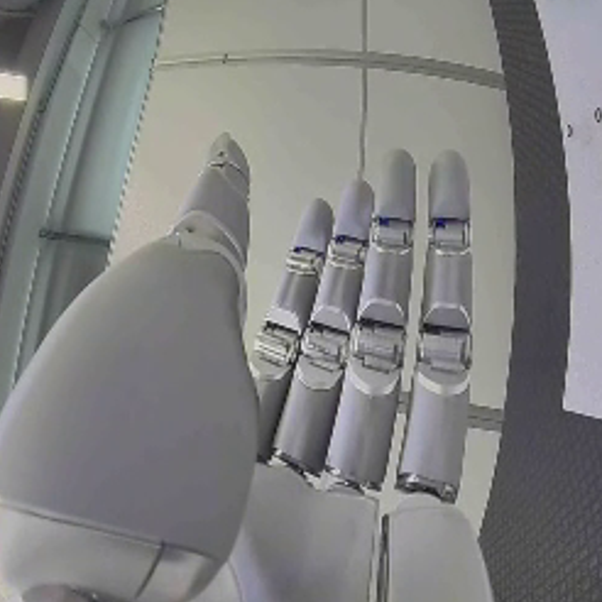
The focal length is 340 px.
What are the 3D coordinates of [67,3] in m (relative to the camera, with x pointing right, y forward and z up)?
(-1.143, 1.137, 1.278)

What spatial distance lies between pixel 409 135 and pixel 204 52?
2.808 feet

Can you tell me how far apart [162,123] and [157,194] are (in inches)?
10.11

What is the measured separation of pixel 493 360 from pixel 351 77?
868mm

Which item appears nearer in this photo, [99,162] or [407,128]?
[407,128]

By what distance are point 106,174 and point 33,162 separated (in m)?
0.404

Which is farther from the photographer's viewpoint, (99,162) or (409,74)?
(99,162)

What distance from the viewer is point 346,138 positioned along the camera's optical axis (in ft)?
3.477

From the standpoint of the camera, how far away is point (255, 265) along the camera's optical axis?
1040mm

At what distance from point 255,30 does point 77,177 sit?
40.82 inches

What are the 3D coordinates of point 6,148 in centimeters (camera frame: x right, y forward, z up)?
(-134.2, 104.0, 57.7)

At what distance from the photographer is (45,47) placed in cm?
109.6

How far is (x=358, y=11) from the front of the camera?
107.8 centimetres

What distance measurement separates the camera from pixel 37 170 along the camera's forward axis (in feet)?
3.928

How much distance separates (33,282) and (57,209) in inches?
13.31

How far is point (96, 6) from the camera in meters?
1.298

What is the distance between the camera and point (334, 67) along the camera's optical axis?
1.082 metres

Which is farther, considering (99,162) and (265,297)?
(99,162)

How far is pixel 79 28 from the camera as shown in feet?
4.058

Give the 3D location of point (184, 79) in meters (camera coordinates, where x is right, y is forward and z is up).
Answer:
(-0.448, 1.181, 0.741)

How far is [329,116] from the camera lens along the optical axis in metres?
1.075
